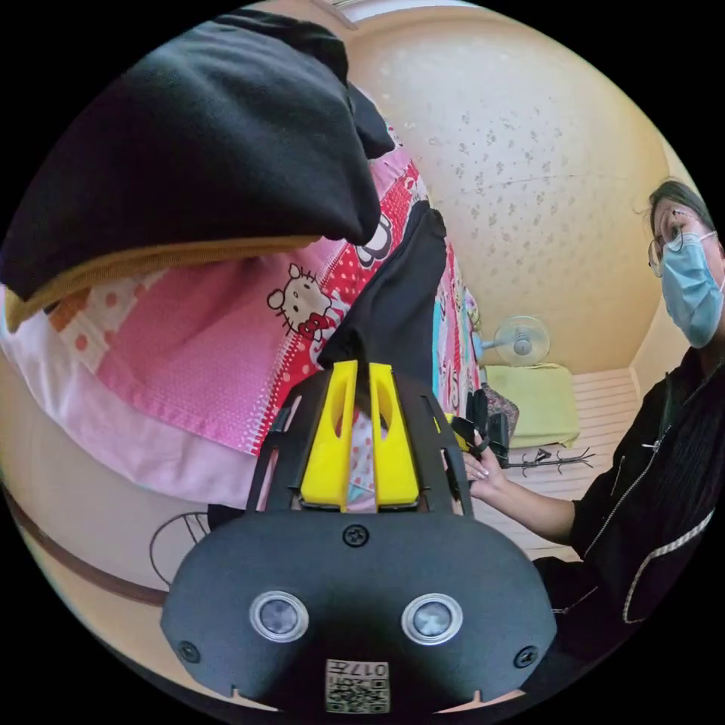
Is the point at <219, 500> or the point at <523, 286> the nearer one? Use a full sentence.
In the comparison between the point at <219, 500> and the point at <523, 286>, the closer to the camera is the point at <219, 500>.
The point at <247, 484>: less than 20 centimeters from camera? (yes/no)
yes
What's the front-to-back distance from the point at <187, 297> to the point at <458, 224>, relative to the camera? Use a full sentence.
Relative to the camera, the point at <458, 224> is deeper than the point at <187, 297> by 114 centimeters.
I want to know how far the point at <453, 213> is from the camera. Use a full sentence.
In camera coordinates, the point at <453, 213> has a depth of 120 centimeters.
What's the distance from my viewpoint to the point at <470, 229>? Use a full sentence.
The estimated depth of the point at <470, 229> from the camera is 126 centimeters.
